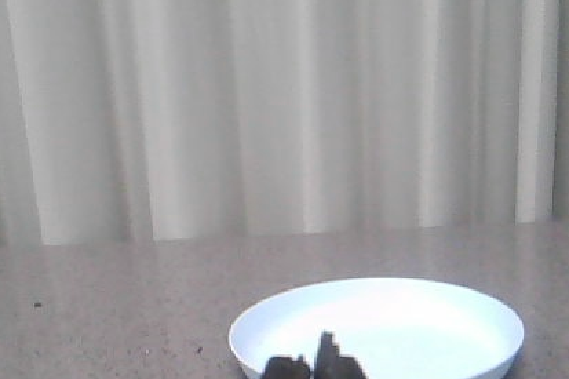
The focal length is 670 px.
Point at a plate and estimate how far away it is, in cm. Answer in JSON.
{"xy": [434, 343], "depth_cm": 44.8}
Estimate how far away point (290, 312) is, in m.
0.490
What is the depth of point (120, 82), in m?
0.744
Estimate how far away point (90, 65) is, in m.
0.735
